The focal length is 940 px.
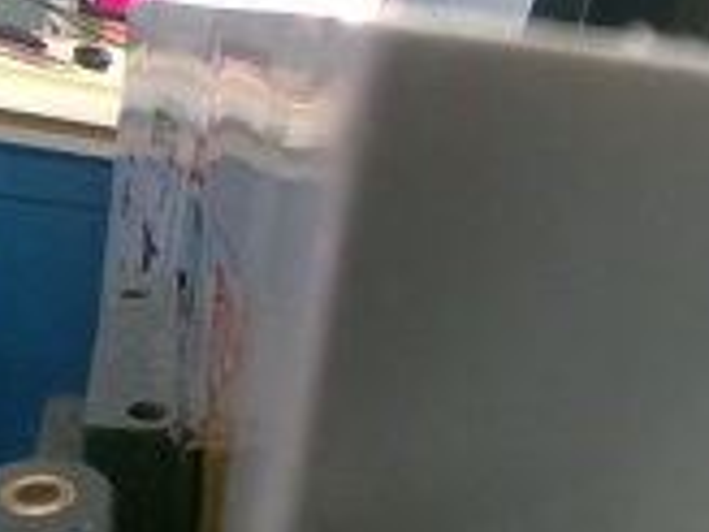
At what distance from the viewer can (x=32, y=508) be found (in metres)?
0.071

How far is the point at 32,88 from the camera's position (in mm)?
1335

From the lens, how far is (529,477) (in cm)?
5.3

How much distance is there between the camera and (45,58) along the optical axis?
1496 millimetres

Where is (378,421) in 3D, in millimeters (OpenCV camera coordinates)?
(1, 9, 52)

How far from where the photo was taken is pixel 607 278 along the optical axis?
51 millimetres

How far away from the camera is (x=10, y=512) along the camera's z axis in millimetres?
70

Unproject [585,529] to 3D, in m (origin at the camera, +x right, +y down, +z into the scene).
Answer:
(0.012, 0.014, 0.054)

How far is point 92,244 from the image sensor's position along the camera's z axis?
0.754ft

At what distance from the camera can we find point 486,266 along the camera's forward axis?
50 mm

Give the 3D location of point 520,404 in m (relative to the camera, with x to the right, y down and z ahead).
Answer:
(0.009, 0.007, 0.052)

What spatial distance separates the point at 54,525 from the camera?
6.9 centimetres
